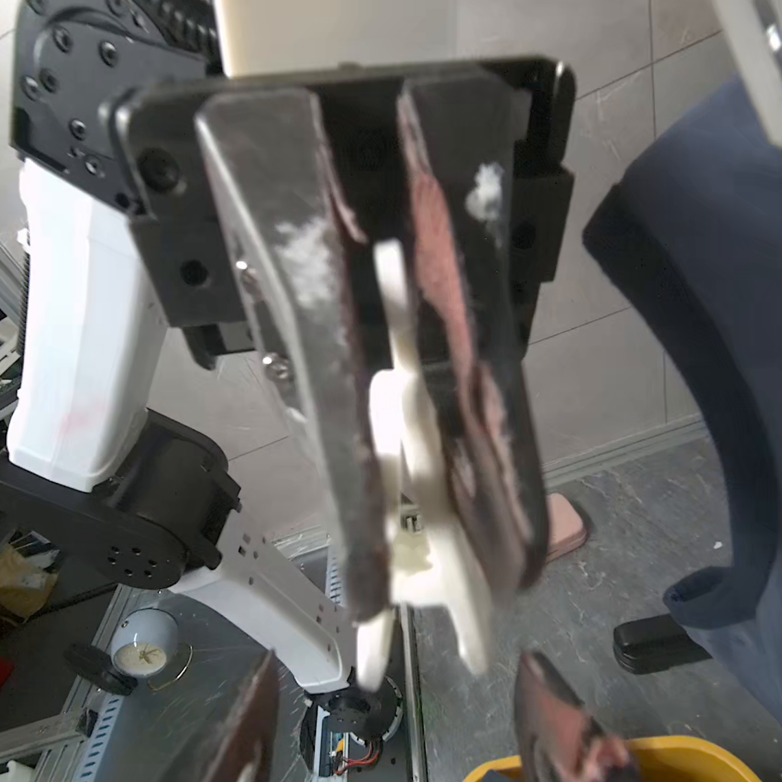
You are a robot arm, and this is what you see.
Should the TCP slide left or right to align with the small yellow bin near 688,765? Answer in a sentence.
Horizontally, the small yellow bin near 688,765 is offset from the gripper to the right.
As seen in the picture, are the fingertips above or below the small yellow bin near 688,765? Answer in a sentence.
In the picture, the fingertips are above the small yellow bin near 688,765.
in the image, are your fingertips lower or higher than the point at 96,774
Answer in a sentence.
In the image, the fingertips appear higher than the point at 96,774.
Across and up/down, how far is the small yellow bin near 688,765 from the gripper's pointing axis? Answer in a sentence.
To center the small yellow bin near 688,765 on the tool axis, the gripper moves 22.6 cm right and 31.2 cm down.
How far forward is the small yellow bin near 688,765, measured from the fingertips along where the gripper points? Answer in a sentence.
The forward distance from the fingertips along the approach axis to the small yellow bin near 688,765 is 14.8 cm.
